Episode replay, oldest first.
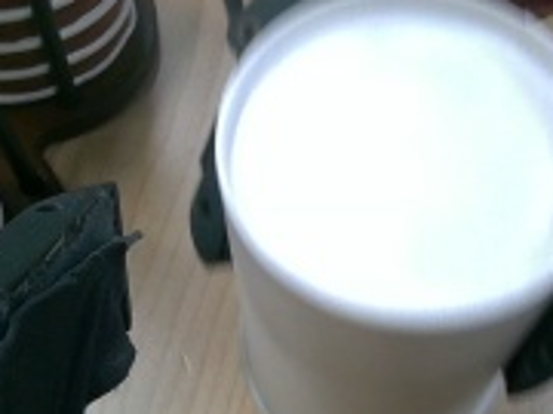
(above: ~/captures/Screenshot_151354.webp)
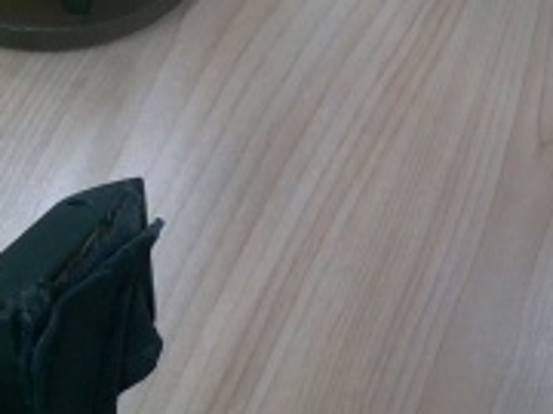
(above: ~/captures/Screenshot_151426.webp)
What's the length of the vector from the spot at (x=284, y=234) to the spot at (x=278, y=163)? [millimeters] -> 22 millimeters.
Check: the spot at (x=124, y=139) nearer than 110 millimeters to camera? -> No.
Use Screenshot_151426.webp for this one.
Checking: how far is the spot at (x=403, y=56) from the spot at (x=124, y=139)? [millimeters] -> 97 millimeters.
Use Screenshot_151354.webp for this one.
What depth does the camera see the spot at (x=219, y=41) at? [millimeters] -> 297 millimeters.
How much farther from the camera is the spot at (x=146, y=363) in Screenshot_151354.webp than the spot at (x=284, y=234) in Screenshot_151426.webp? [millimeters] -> 34 millimeters.
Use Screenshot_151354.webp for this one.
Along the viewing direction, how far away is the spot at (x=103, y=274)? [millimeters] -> 87 millimeters.
